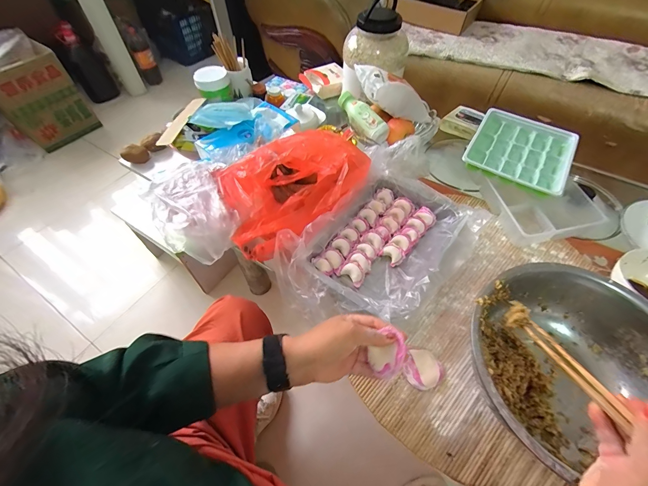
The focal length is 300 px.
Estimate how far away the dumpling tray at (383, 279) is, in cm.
58.2
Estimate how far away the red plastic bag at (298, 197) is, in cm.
60.4
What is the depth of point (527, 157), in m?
0.640
